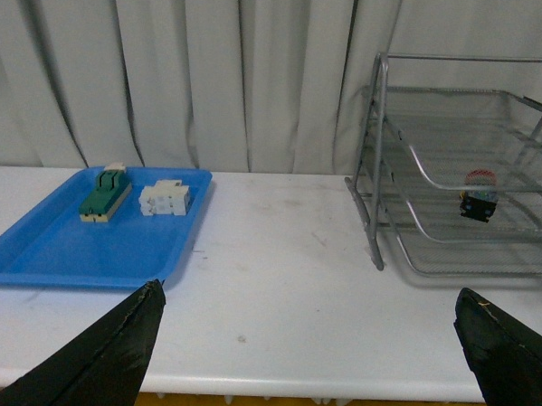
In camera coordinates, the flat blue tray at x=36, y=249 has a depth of fifty-three centimetres.
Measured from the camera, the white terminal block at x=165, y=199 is sixty-one centimetres away.
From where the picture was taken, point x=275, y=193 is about sixty-eight centimetres away.
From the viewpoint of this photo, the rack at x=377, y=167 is fifty centimetres away.
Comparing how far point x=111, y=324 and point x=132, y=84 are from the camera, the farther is point x=132, y=84.
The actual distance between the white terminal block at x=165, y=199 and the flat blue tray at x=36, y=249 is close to twenty centimetres.
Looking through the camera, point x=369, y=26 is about fifty-nine centimetres away.
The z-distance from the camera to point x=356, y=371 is thirty-six centimetres.
